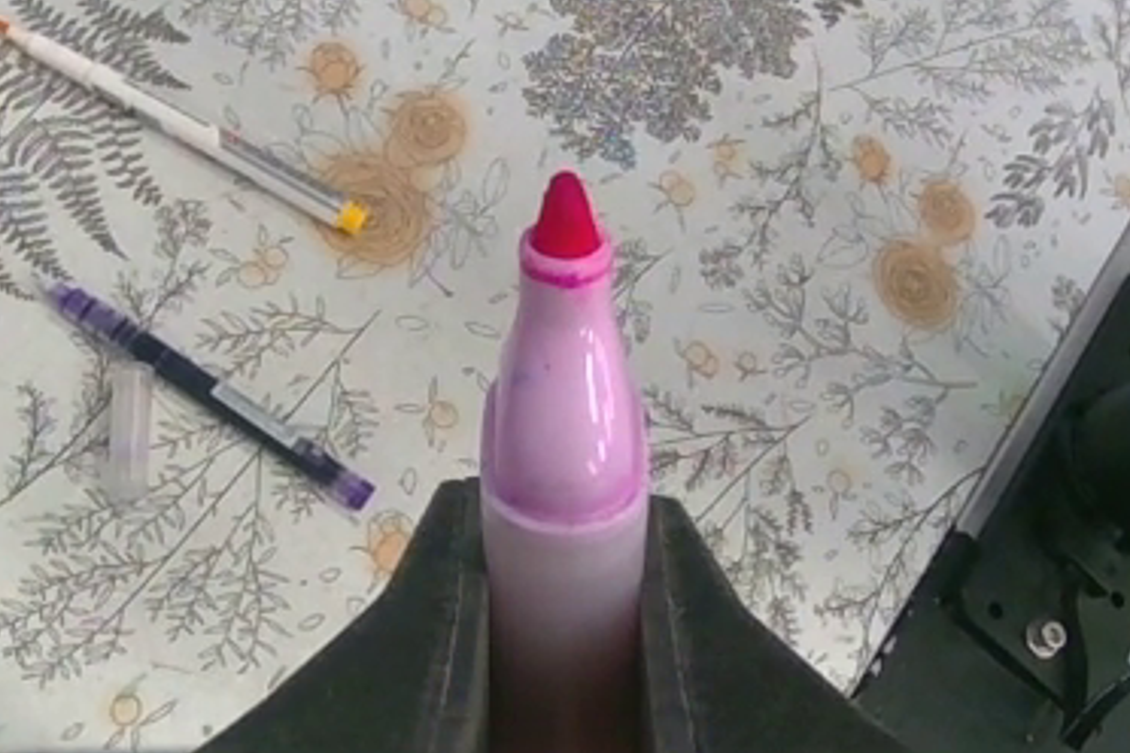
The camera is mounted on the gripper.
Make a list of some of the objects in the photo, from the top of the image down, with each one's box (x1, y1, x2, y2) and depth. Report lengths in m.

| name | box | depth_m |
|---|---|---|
| purple pen | [49, 282, 374, 510] | 0.400 |
| clear pen cap | [103, 358, 155, 507] | 0.387 |

